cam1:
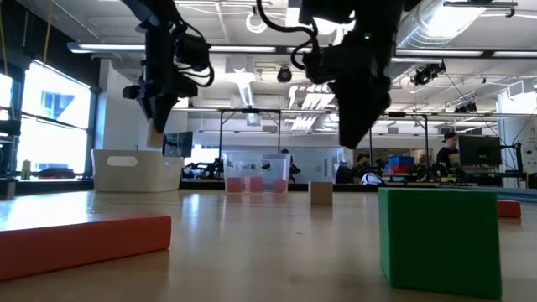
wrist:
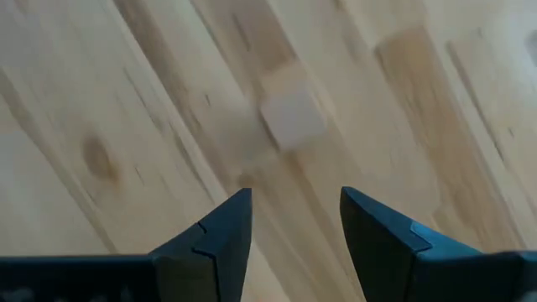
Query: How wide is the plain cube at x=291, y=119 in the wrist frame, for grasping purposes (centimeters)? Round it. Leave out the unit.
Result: 4
